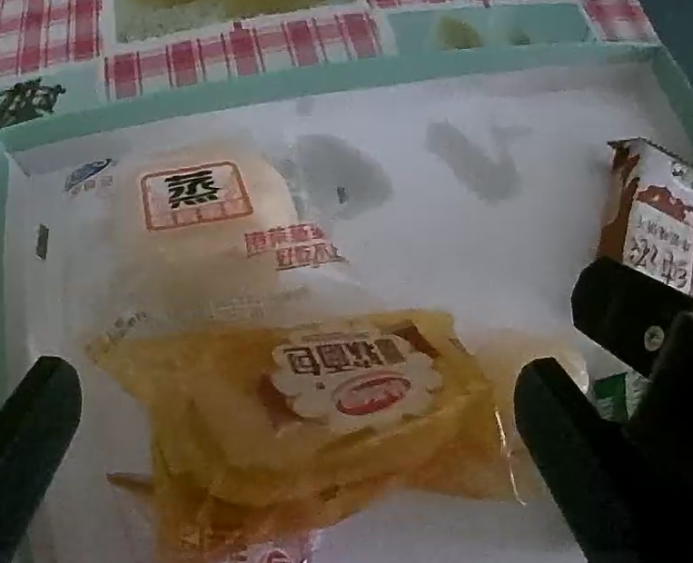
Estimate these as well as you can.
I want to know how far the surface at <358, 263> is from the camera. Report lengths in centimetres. 19.6 centimetres
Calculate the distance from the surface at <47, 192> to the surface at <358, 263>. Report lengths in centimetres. 11.6 centimetres
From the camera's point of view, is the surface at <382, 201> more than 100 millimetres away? Yes
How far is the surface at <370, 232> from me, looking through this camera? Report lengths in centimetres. 20.0 centimetres
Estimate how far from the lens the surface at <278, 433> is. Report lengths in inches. 4.7 inches
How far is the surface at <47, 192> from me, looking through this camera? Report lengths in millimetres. 180 millimetres
